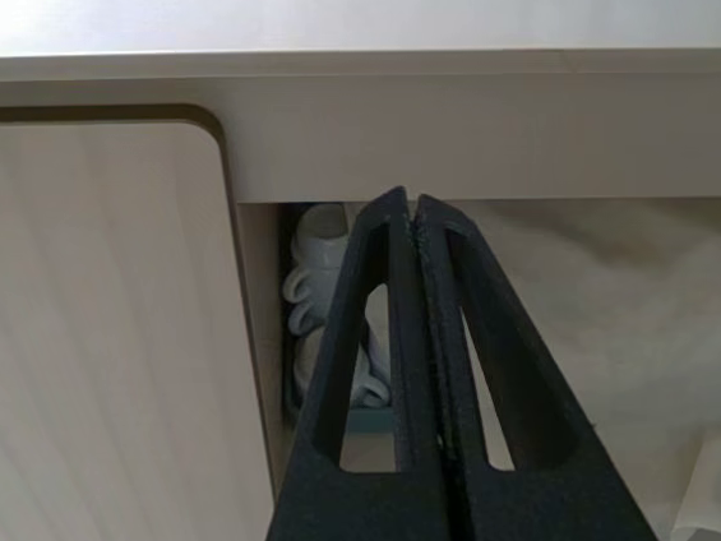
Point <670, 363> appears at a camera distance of 745 mm.
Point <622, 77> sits 416 mm from the camera.
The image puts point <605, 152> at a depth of 455 mm.
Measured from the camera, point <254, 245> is 559 mm away.
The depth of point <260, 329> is 602 mm.
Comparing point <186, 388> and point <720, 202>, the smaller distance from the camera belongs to point <186, 388>.
